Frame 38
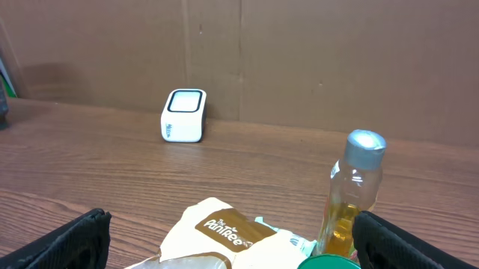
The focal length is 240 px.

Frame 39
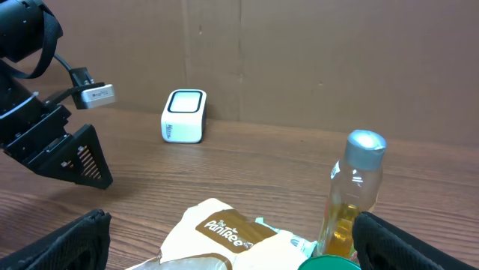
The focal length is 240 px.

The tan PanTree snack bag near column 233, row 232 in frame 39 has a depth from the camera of 24.9 cm.
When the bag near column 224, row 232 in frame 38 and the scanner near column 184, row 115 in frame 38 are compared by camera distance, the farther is the scanner.
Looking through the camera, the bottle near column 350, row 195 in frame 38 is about 21.2 cm away.
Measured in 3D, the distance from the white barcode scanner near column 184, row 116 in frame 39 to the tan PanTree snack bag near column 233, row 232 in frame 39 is 32.6 cm.
